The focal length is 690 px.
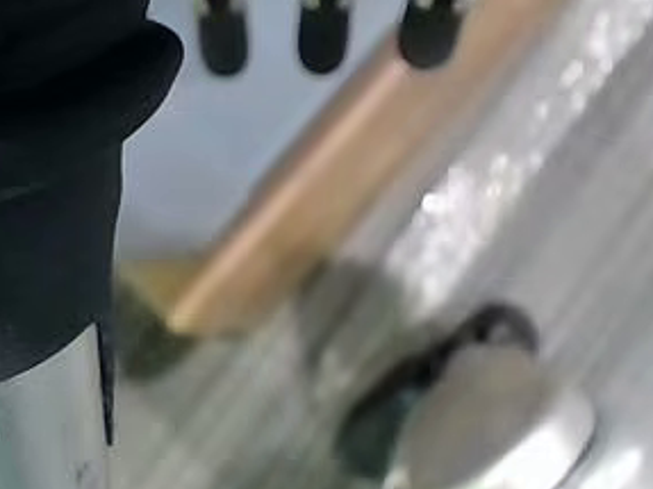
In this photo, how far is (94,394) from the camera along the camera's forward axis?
0.293ft

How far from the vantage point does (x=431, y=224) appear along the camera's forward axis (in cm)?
58.7

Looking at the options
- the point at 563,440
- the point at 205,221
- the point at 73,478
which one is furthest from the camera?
the point at 205,221

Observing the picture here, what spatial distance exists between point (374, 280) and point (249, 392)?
147 mm

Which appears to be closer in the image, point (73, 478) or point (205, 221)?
point (73, 478)

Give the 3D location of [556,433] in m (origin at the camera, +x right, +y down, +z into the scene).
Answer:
(0.074, 0.060, 0.247)

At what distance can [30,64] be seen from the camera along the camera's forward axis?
54 mm

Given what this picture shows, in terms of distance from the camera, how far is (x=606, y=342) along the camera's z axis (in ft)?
1.864

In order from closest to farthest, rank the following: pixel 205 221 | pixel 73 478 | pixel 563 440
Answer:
pixel 73 478, pixel 563 440, pixel 205 221

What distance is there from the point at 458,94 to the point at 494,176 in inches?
2.89

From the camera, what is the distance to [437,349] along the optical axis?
0.585 metres

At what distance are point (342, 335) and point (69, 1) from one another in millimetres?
555

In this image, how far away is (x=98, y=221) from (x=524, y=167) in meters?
0.540

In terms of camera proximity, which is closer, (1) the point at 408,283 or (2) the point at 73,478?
(2) the point at 73,478

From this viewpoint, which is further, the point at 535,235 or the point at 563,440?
the point at 535,235

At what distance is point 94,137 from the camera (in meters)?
0.061

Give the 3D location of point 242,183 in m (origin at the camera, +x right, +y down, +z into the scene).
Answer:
(-0.054, -0.040, 0.439)

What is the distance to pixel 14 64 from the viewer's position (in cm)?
5.3

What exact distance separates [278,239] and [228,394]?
0.188 meters

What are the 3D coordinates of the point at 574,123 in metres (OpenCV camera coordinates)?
(0.195, -0.098, 0.572)

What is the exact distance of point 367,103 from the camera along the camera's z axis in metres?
0.453

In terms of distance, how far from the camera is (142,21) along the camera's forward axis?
0.067 meters

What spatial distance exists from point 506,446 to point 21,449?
0.197 meters
